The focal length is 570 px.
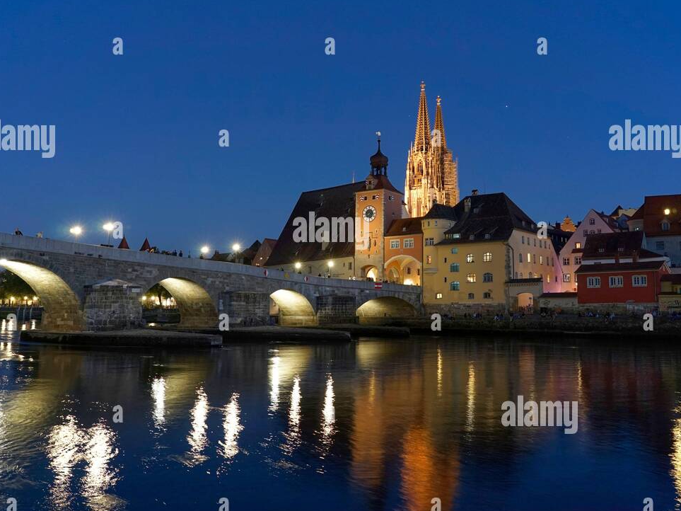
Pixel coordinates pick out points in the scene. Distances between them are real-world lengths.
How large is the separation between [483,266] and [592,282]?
14.0 meters

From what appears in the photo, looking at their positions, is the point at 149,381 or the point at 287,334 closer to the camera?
the point at 149,381

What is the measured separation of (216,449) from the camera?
36.2 feet

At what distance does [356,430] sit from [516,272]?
2435 inches

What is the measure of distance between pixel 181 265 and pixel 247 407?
29.7 metres

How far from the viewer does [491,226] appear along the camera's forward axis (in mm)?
73144

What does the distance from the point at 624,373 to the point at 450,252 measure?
50964 mm

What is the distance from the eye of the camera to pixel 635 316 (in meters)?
54.8

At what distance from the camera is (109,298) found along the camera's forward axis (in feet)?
122

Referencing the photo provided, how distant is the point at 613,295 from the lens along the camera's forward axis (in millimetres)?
59140

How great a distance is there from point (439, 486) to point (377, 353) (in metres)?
27.1

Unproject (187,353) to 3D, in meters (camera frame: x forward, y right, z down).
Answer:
(33.24, -8.92, 5.73)

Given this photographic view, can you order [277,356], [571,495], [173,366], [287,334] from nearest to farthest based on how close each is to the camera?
[571,495] < [173,366] < [277,356] < [287,334]

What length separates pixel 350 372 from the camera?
81.6 ft

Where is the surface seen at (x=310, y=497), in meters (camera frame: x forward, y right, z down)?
(8.21, -0.43, 3.48)

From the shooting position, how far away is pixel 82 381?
20.1 metres

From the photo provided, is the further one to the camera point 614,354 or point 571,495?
point 614,354

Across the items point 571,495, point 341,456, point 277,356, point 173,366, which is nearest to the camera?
point 571,495

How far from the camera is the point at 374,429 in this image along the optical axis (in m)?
13.0

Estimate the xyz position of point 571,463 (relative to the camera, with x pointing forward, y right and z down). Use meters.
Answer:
(10.30, 4.14, 3.72)

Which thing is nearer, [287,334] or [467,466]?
[467,466]

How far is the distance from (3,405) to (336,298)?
46.3 m

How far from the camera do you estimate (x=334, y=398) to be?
57.7 feet
